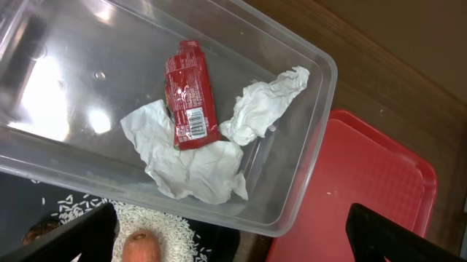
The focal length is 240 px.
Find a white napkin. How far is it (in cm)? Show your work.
Location: (195, 172)
Opposite edges: (120, 122), (247, 197)
Apparent span = sqrt((247 - 120)^2 + (197 - 122)^2) = 147 px
Physical span: about 16.4 cm
Depth = focal length * physical span / apparent span = 240 * 16.4 / 147 = 26.8 cm
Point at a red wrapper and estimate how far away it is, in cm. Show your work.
Location: (188, 93)
Opposite edges: (166, 99), (211, 90)
Apparent span = sqrt((211 - 166)^2 + (99 - 90)^2) = 46 px
Physical span: about 4.8 cm
Depth = focal length * physical span / apparent span = 240 * 4.8 / 46 = 25.0 cm
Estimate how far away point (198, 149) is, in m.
0.27
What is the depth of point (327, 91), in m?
0.24
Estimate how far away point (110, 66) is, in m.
0.26
